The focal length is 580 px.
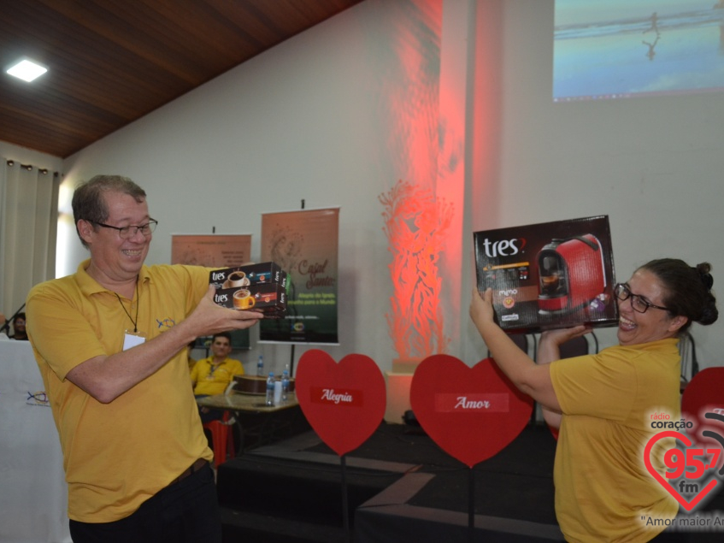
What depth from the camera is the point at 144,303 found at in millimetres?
1618

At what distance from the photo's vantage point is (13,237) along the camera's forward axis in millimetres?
7851

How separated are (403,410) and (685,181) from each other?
323 centimetres

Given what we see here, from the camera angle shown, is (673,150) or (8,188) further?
(8,188)

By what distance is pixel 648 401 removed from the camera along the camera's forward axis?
1.51 metres

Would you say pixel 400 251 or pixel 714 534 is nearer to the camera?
pixel 714 534

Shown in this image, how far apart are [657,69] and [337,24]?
3540 millimetres

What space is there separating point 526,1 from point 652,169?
2.13 m

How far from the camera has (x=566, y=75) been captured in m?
5.65

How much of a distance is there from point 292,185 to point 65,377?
5797 mm

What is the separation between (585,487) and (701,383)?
885 millimetres

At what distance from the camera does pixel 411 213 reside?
6.05m

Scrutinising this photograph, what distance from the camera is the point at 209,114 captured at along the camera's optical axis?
7.72 metres

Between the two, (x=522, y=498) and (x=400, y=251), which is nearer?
(x=522, y=498)

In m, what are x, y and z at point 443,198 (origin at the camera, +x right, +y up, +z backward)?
(0.79, 0.71, -5.72)

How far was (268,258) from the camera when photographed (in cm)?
661

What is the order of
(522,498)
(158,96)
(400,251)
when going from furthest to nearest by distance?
(158,96), (400,251), (522,498)

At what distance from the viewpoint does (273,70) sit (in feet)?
23.9

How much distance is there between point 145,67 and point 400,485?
19.5ft

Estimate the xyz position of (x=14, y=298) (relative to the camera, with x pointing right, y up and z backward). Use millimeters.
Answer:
(-4675, -357, -7847)

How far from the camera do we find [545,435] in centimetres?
479

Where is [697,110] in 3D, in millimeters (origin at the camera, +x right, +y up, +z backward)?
(2957, 1415, -5160)

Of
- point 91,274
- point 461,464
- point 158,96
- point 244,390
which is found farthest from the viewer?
point 158,96
